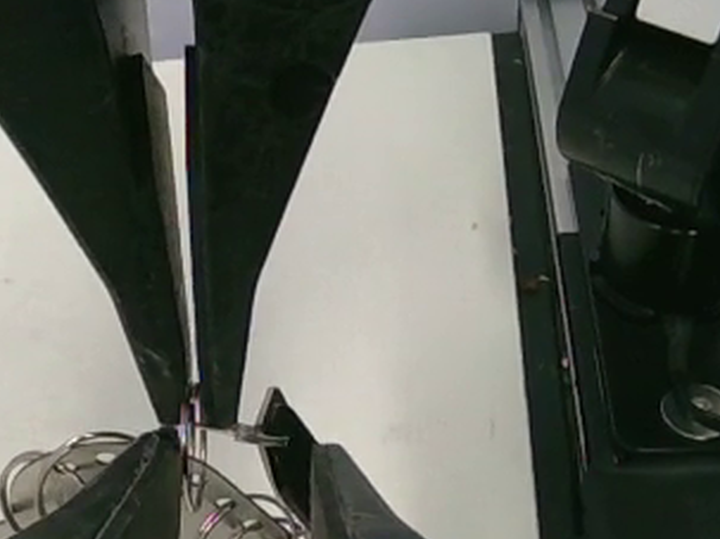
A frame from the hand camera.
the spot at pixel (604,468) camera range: 0.401 m.
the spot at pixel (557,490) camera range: 0.403 m.
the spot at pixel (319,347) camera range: 0.463 m.
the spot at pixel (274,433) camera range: 0.176 m.
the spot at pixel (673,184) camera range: 0.365 m.
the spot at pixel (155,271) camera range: 0.138 m.
